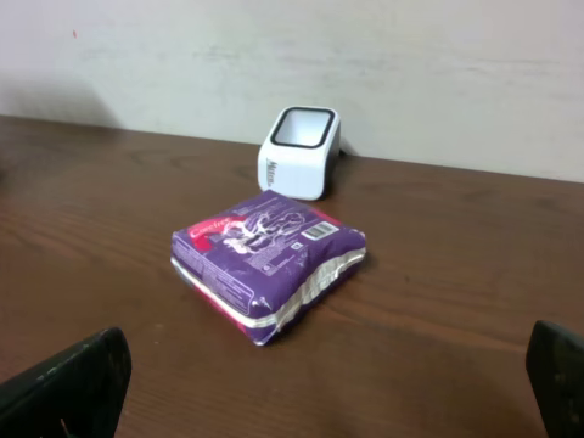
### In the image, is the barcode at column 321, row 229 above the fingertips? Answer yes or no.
Yes

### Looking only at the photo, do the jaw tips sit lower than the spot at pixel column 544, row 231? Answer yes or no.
Yes

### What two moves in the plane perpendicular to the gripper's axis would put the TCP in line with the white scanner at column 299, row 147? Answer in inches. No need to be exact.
Left: 1 in / down: 2 in

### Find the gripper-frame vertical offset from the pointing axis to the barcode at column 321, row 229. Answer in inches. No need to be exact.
Down: 3 in

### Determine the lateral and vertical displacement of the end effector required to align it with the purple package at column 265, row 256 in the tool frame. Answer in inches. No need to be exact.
Left: 2 in / down: 3 in

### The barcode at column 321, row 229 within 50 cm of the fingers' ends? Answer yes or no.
Yes

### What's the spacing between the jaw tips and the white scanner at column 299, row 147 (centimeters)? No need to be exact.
About 41 cm

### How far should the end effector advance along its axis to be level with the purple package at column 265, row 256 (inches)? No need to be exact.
About 8 in

